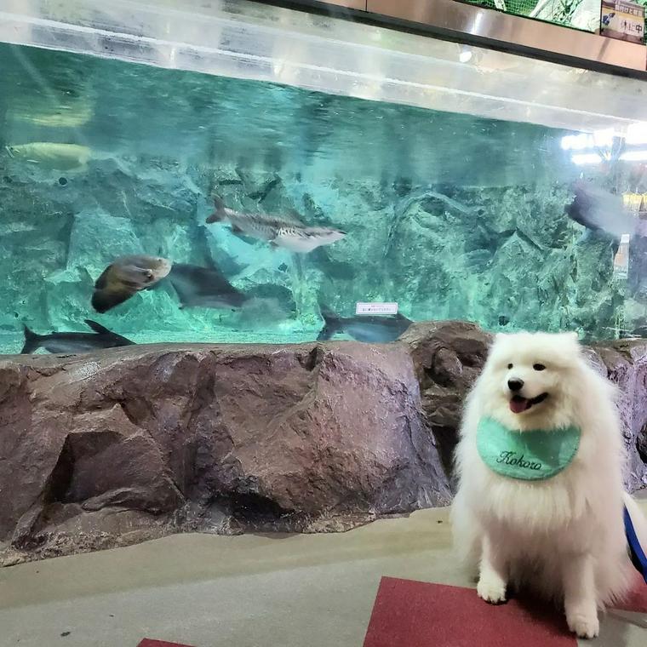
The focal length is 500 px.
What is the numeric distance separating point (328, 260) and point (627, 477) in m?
2.14

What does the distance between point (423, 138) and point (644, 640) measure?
319 cm

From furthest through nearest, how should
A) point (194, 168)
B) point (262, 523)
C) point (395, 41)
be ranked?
point (194, 168)
point (395, 41)
point (262, 523)

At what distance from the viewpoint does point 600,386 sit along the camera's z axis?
154 cm

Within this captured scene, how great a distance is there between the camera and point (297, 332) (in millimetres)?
3256

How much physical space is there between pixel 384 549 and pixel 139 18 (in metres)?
2.65

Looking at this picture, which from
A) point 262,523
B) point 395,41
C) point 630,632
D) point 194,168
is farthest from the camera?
point 194,168

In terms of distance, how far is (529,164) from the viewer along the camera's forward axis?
3859mm

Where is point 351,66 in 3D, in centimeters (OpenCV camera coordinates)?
(16, -146, 284)

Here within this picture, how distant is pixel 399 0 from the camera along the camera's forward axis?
2307 mm

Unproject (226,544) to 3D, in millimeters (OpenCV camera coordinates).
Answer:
(-394, 902, 2045)

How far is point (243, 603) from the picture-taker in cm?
165

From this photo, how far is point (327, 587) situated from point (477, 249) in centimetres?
264

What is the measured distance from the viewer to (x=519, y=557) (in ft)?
5.25

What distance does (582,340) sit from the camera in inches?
133

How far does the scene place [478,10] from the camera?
8.00 feet

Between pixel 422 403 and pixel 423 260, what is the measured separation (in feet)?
4.40

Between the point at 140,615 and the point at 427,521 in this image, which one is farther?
the point at 427,521

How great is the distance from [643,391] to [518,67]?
2019 millimetres

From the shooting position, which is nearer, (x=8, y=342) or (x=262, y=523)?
(x=262, y=523)

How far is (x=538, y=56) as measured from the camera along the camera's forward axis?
2730mm

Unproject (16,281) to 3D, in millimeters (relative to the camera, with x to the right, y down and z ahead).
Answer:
(-1710, -235, 2791)

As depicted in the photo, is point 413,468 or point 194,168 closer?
point 413,468
